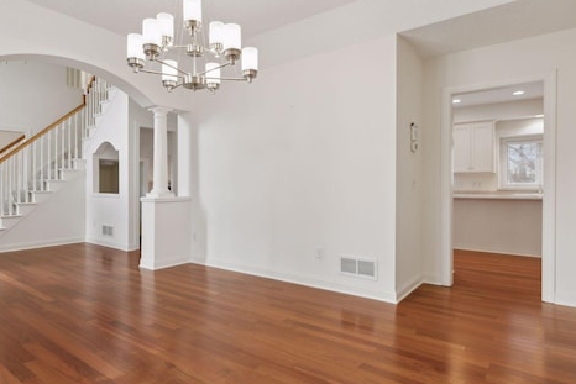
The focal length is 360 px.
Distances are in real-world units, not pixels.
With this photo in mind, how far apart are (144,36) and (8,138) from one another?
23.5 ft

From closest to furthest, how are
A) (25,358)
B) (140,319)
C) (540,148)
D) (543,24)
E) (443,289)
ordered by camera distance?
1. (25,358)
2. (140,319)
3. (543,24)
4. (443,289)
5. (540,148)

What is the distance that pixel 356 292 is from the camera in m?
3.96

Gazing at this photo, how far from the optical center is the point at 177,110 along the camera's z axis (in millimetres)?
5228

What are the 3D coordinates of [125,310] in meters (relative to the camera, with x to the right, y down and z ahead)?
(-1.54, 1.12, 3.25)

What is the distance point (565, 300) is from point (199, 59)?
5.10m

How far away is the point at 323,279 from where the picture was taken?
419cm

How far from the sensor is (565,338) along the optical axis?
9.83 feet

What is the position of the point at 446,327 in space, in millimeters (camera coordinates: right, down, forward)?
(1299, 1127, 3114)

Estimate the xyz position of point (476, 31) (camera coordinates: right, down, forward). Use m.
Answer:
(1.83, -1.59, 3.70)

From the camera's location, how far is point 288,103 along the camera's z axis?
4.41 m

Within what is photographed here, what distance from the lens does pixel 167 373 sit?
219cm

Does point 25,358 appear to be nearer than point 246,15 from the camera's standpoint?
Yes

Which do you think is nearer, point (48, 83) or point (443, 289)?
point (443, 289)

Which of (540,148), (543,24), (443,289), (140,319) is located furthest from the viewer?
(540,148)

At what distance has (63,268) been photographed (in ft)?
15.6

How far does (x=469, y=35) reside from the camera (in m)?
3.79

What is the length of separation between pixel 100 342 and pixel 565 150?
15.0 feet

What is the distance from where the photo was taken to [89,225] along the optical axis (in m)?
7.02

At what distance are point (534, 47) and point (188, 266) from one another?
4.88 metres

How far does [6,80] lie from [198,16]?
24.1ft

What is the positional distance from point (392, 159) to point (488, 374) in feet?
6.63

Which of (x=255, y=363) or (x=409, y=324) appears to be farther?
(x=409, y=324)
